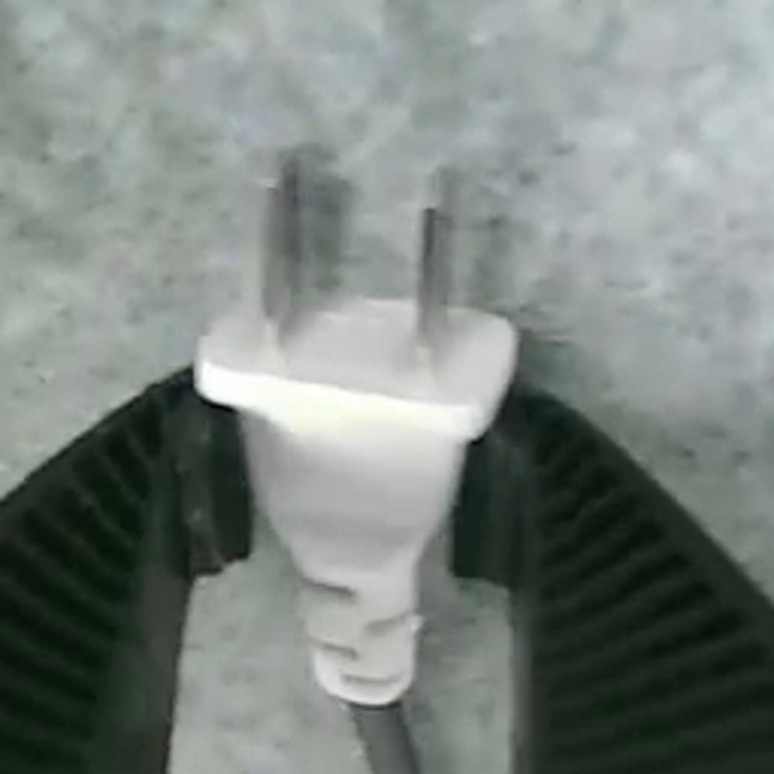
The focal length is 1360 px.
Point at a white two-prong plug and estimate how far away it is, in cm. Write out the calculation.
Position in the image: (364, 394)
Opposite edges: (196, 384), (458, 470)
Apparent size = √((458 − 196)² + (470 − 384)²) = 276 px
True size ≈ 2.2 cm
Depth = focal length × true size ÷ apparent size = 1360 × 2.2 ÷ 276 = 10.8 cm
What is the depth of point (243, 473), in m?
0.114
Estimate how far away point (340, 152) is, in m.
0.108
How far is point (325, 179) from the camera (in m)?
0.109
